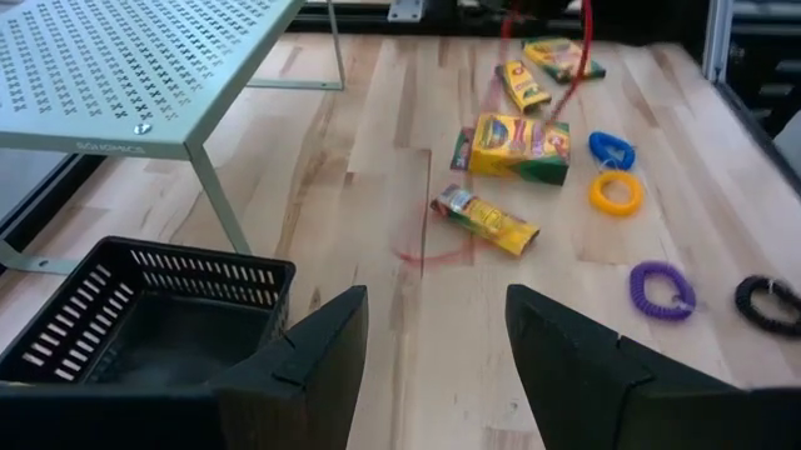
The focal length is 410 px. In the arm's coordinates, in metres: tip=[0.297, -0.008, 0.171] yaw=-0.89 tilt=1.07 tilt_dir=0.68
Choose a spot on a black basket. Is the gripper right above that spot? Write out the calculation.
Black basket: pixel (163, 311)
Going straight down, the gripper lands: below the image
Error right in the image: about -0.201 m
Error up in the image: about 0.101 m
Image right, in the arm's axes = (cos(yaw), sin(yaw)) = (cos(-0.89), sin(-0.89)) = (0.629, -0.777)
Image up, in the arm's axes = (-sin(yaw), cos(yaw)) = (0.777, 0.629)
Move = error right * image right + error up * image up = -0.201 * (0.629, -0.777) + 0.101 * (0.777, 0.629) = (-0.048, 0.220) m
Target = tip + move = (0.297, -0.008) + (-0.048, 0.220) = (0.249, 0.212) m
Distance to move = sqrt((-0.048)^2 + 0.220^2) = 0.225 m
Lined up (within 0.02 m)? 0.225 >= 0.02, so no
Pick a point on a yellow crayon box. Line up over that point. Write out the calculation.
Yellow crayon box: pixel (493, 224)
Going straight down, the gripper lands: below the image
Error right in the image: about 0.065 m
Error up in the image: about 0.175 m
Image right, in the arm's axes = (cos(yaw), sin(yaw)) = (cos(-0.89), sin(-0.89)) = (0.629, -0.777)
Image up, in the arm's axes = (-sin(yaw), cos(yaw)) = (0.777, 0.629)
Move = error right * image right + error up * image up = 0.065 * (0.629, -0.777) + 0.175 * (0.777, 0.629) = (0.177, 0.060) m
Target = tip + move = (0.297, -0.008) + (0.177, 0.060) = (0.474, 0.052) m
Distance to move = sqrt(0.177^2 + 0.060^2) = 0.187 m
Lined up before the move (within 0.02 m)? 0.187 >= 0.02, so no
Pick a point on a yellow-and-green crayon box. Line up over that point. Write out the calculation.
Yellow-and-green crayon box: pixel (523, 89)
Going straight down, the gripper lands: below the image
Error right in the image: about 0.133 m
Error up in the image: about 0.395 m
Image right, in the arm's axes = (cos(yaw), sin(yaw)) = (cos(-0.89), sin(-0.89)) = (0.629, -0.777)
Image up, in the arm's axes = (-sin(yaw), cos(yaw)) = (0.777, 0.629)
Move = error right * image right + error up * image up = 0.133 * (0.629, -0.777) + 0.395 * (0.777, 0.629) = (0.391, 0.145) m
Target = tip + move = (0.297, -0.008) + (0.391, 0.145) = (0.688, 0.137) m
Distance to move = sqrt(0.391^2 + 0.145^2) = 0.417 m
Lined up before the move (within 0.02 m)? 0.417 >= 0.02, so no
